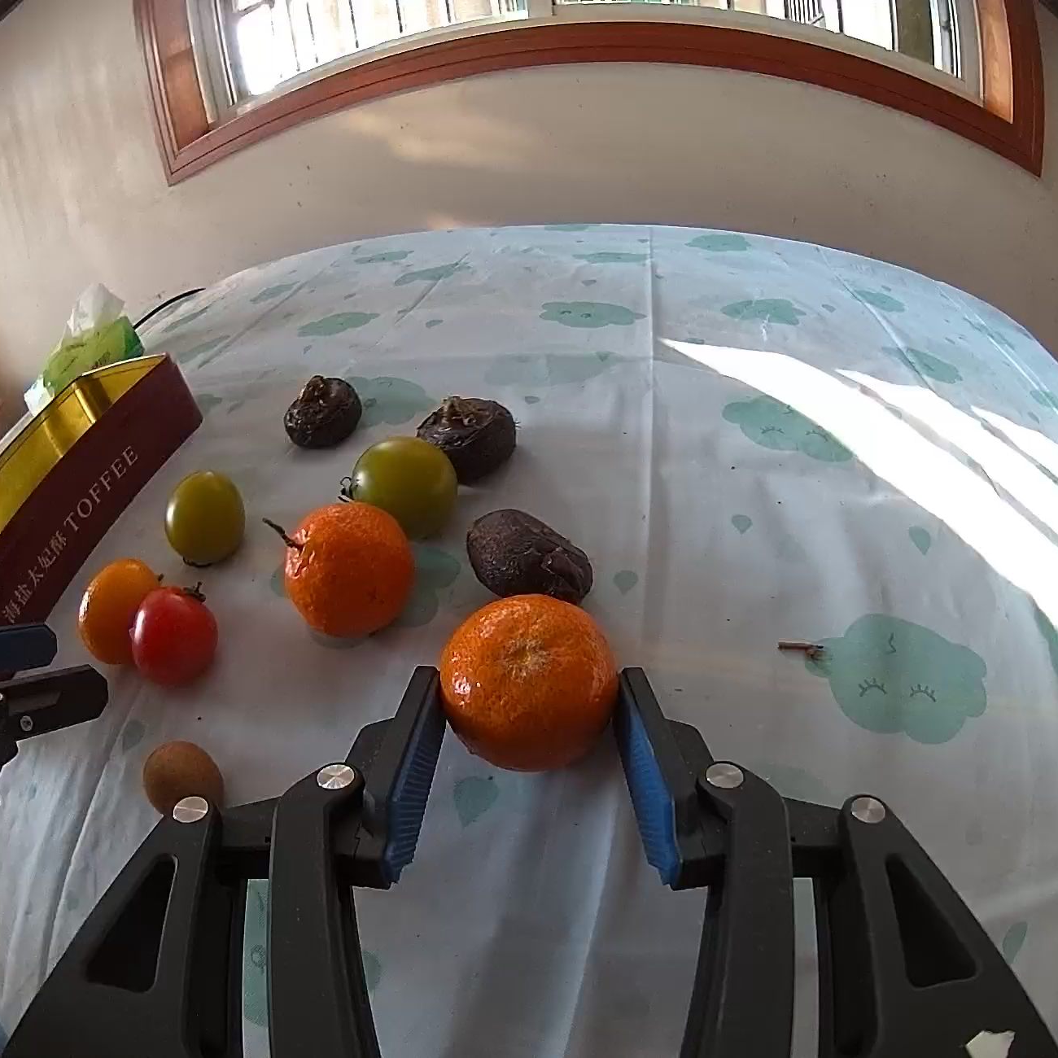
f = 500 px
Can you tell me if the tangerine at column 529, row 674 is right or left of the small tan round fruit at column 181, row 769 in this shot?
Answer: right
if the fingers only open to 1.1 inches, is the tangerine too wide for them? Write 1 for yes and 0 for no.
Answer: 1
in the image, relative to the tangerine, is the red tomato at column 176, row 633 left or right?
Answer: left
